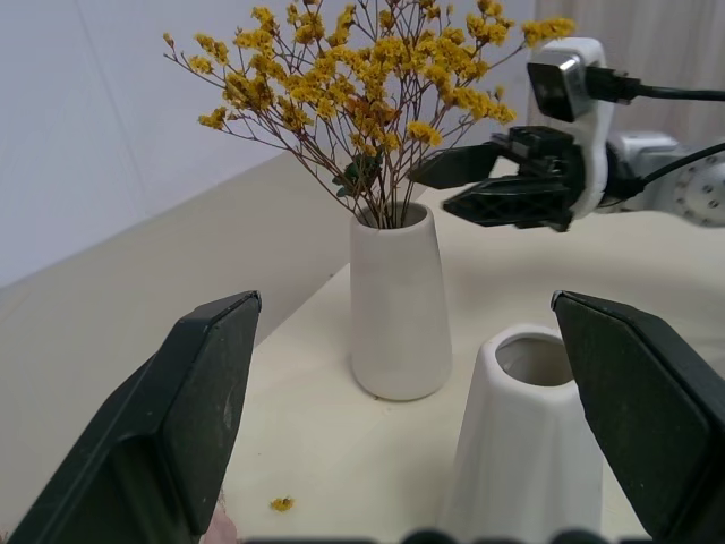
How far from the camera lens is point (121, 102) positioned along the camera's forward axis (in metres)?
0.629

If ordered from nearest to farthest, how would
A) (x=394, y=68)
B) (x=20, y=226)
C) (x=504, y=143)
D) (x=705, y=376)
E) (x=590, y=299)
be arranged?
(x=705, y=376)
(x=590, y=299)
(x=394, y=68)
(x=504, y=143)
(x=20, y=226)

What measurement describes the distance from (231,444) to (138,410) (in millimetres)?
26

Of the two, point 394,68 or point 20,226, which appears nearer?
point 394,68

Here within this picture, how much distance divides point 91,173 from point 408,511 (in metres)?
0.598

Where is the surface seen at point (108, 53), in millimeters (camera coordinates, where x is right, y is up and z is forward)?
(-344, 301, 601)

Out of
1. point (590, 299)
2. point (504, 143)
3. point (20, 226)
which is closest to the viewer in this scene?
point (590, 299)

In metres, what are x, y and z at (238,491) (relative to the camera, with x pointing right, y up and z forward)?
(-0.079, -0.141, 0.286)

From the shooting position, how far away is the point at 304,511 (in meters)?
0.269

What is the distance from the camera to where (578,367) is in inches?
3.67

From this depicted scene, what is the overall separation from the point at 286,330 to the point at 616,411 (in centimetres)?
36.5

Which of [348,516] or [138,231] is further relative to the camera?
[138,231]

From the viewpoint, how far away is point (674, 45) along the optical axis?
1.135 meters

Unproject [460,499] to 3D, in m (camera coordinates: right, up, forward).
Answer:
(0.043, -0.098, 0.192)

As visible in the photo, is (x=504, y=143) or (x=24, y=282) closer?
(x=504, y=143)

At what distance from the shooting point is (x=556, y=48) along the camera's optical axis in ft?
0.921

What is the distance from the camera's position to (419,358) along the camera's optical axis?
0.318 m

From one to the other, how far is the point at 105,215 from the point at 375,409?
519mm

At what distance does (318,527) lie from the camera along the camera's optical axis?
0.259m

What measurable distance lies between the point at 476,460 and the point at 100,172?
2.104 feet

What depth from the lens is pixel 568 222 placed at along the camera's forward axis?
316 millimetres

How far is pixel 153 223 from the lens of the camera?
687 mm
